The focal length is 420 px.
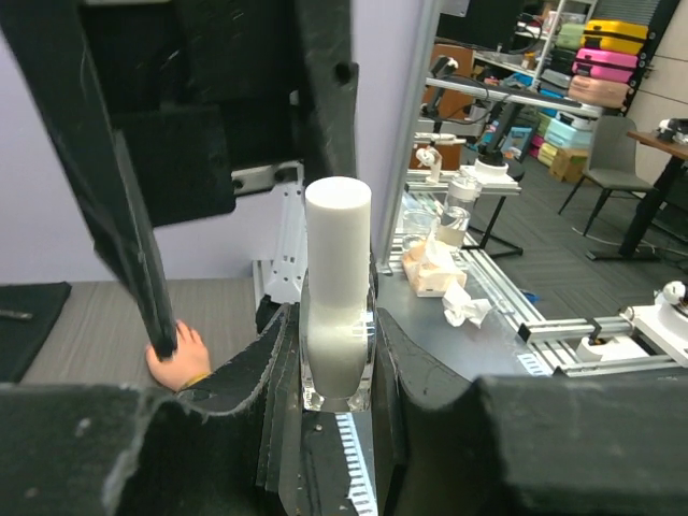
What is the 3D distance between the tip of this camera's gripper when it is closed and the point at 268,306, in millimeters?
452

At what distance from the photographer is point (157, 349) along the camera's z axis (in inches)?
4.86

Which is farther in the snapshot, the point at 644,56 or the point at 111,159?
the point at 644,56

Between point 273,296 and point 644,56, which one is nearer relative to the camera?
point 273,296

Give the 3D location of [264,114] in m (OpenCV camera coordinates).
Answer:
(-0.033, -0.059, 0.172)

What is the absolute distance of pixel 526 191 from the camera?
3838 millimetres

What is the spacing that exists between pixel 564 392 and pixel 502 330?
34.01 inches

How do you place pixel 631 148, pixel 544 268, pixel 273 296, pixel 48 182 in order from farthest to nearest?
pixel 631 148, pixel 544 268, pixel 48 182, pixel 273 296

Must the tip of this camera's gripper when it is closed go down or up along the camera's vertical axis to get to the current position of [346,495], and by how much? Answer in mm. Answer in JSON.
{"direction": "down", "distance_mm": 273}

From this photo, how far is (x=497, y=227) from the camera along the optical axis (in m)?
3.108

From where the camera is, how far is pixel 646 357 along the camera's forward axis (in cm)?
79.2

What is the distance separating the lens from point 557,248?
294.2 cm

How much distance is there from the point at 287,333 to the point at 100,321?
73.5cm

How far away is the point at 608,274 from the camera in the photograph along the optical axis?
2724 millimetres

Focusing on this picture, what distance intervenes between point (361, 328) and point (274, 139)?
0.336ft

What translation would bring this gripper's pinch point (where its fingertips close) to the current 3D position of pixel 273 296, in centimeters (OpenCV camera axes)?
(-9.5, 3.1, 43.3)

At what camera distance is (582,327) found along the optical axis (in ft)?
2.724

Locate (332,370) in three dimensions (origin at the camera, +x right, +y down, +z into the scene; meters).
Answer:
(-0.003, 0.030, 0.115)

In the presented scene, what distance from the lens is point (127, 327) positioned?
71.6 centimetres

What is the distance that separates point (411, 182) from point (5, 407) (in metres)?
1.402

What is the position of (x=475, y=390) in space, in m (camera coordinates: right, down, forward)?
(0.012, 0.012, 0.039)

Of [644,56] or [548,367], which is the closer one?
[548,367]

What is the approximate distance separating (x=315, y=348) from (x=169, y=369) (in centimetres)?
58.0

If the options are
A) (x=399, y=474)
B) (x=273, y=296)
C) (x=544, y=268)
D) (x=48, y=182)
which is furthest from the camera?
(x=544, y=268)

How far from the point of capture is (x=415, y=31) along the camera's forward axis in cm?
72.7

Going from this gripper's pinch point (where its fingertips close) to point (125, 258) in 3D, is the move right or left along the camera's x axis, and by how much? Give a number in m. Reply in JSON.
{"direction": "left", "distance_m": 0.061}

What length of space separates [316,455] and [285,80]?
0.513 meters
